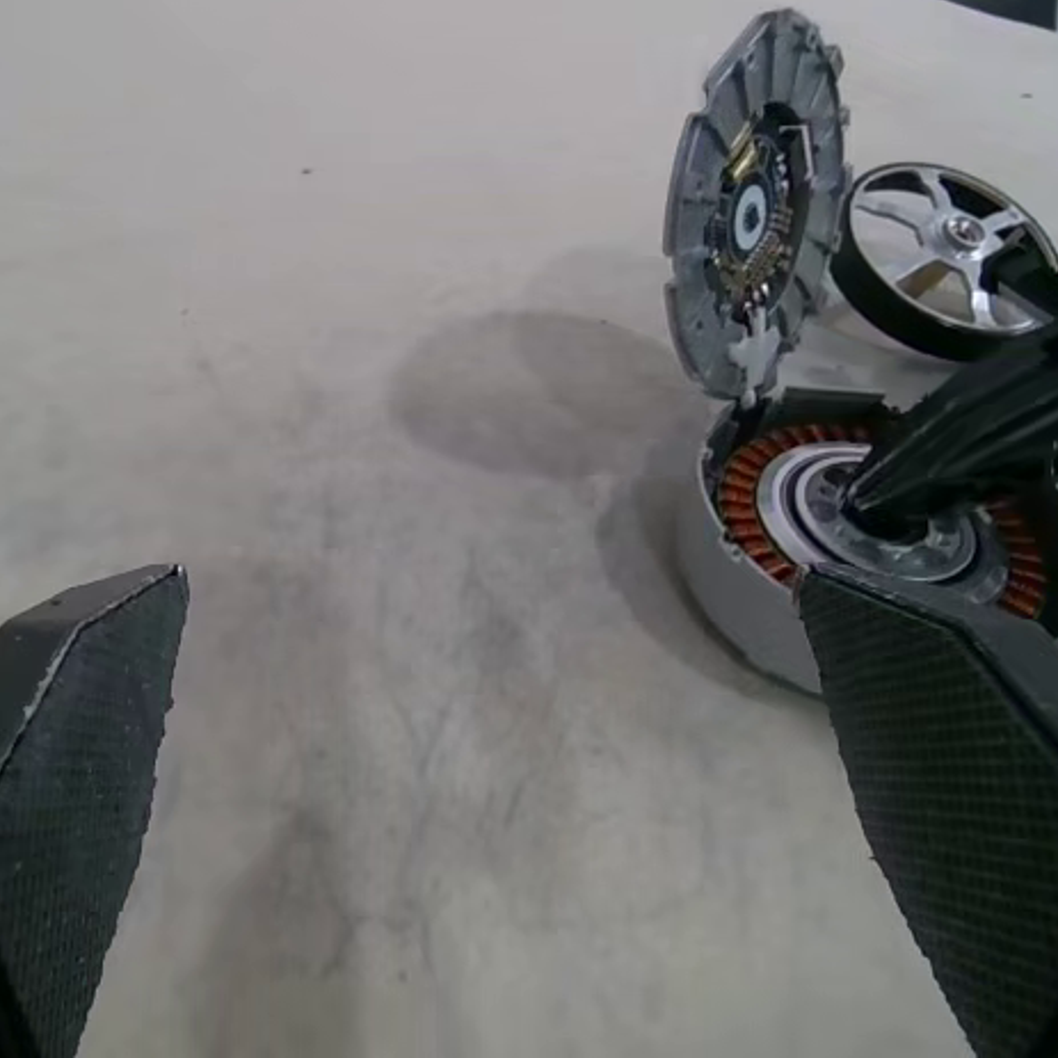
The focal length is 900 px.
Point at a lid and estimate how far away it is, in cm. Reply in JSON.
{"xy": [759, 179], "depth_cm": 21.6}
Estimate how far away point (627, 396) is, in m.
0.27
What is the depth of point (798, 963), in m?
0.16
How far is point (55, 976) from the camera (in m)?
0.07
